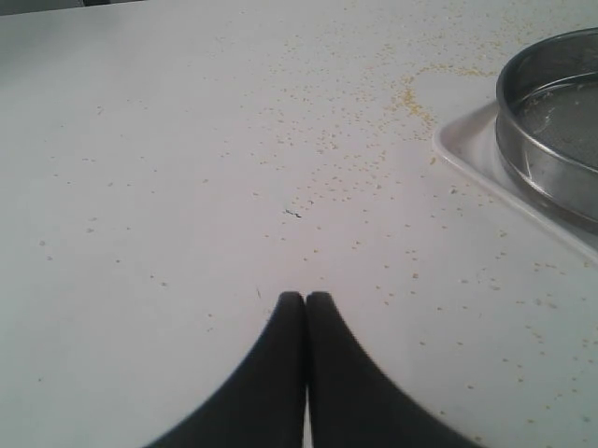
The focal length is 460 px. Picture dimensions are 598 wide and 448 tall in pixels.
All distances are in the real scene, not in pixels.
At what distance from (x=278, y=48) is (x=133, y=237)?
11.46 inches

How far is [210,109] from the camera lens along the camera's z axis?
439mm

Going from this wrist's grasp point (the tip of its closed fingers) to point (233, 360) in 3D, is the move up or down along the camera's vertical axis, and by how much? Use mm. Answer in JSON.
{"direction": "down", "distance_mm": 54}

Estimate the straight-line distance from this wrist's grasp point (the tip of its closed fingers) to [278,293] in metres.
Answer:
0.16

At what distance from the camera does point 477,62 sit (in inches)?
17.65

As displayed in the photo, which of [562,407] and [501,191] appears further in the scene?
[501,191]

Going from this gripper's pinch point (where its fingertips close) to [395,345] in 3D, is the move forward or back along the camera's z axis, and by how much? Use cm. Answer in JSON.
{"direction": "forward", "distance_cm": 12.8}

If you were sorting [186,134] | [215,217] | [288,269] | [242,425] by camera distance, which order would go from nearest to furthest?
[242,425], [288,269], [215,217], [186,134]

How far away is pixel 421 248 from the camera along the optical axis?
0.958ft

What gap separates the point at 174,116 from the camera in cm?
43.7

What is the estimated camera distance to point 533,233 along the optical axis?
29.1 cm

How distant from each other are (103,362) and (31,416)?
0.04 m

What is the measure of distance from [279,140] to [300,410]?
1.088 ft

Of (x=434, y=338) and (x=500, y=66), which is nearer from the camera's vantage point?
(x=434, y=338)

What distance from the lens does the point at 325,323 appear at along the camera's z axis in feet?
0.32

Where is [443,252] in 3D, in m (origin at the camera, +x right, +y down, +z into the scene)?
(0.091, 0.031, 0.288)

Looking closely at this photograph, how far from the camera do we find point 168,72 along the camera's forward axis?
50.1 centimetres

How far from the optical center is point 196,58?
518 millimetres

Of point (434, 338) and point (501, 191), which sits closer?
point (434, 338)

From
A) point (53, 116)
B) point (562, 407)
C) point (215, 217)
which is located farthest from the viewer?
point (53, 116)

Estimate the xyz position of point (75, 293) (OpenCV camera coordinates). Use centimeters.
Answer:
(-14.1, 5.7, 29.5)

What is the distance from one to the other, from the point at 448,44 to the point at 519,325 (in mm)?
329

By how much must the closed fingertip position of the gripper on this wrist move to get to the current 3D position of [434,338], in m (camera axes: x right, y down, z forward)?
(0.072, 0.041, 0.128)

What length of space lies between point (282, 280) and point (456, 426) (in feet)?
0.40

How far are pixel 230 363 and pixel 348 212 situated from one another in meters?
0.13

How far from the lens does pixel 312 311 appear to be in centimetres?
10.4

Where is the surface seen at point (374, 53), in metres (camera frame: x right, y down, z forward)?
(0.080, -0.157, 0.483)
